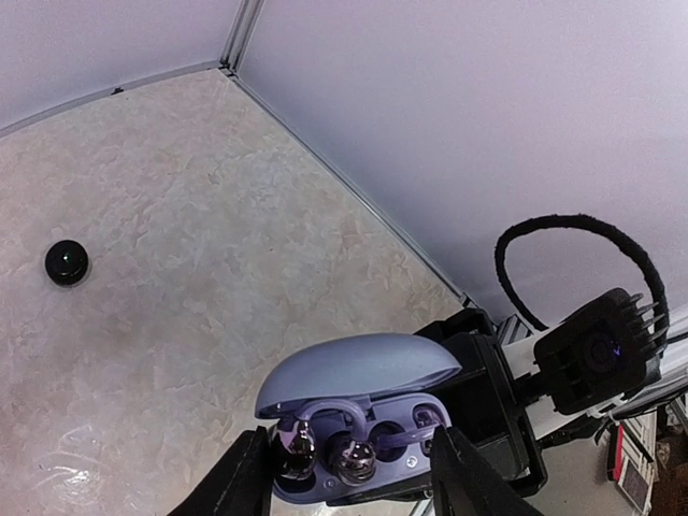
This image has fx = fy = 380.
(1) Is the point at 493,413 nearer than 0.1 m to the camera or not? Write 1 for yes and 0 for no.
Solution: 0
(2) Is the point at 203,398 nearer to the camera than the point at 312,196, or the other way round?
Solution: The point at 203,398
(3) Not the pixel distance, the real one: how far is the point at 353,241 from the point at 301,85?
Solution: 0.319 m
